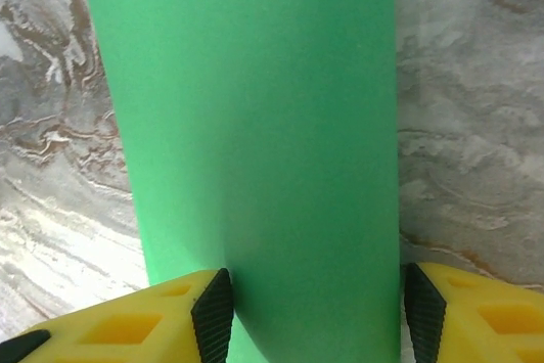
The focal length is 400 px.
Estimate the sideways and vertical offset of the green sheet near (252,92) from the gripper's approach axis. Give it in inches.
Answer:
Left by 0.6 in, up by 1.7 in.
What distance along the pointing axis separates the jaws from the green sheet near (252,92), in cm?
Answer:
1.4 cm.
